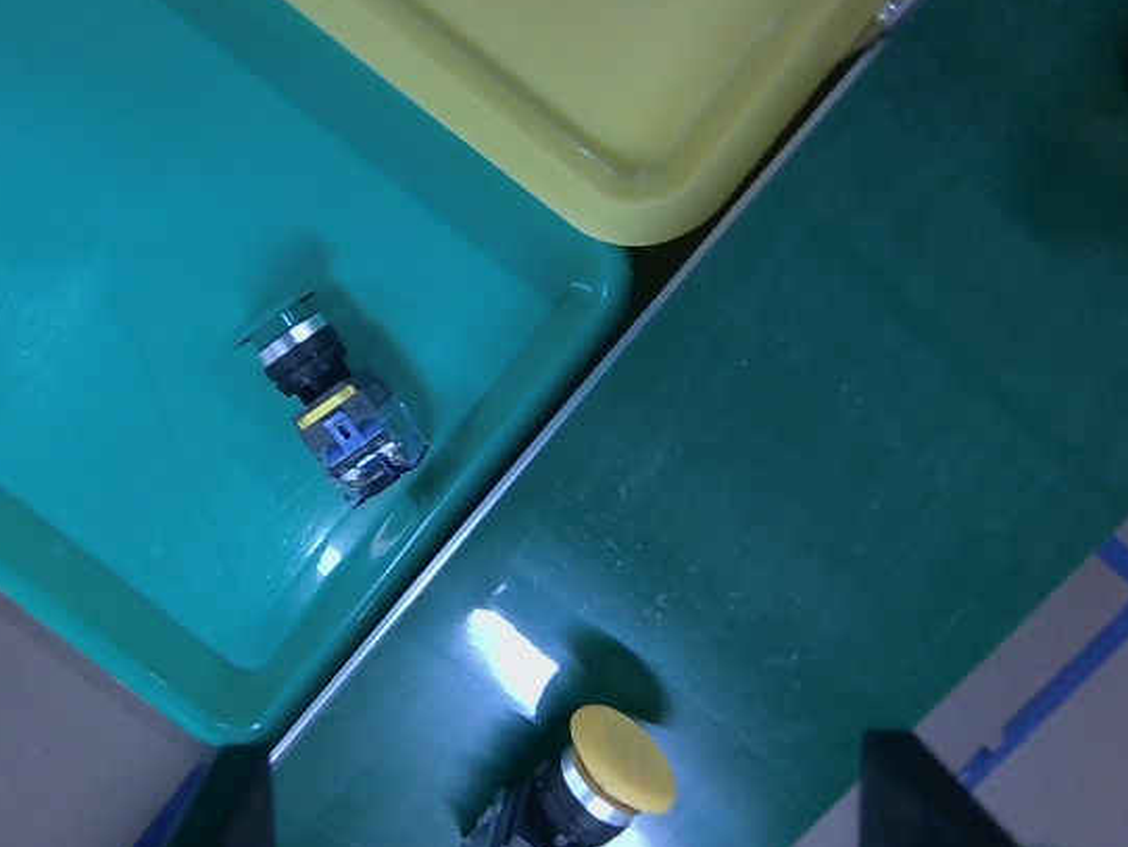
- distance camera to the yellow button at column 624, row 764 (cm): 29.2
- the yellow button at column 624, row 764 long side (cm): 3.9
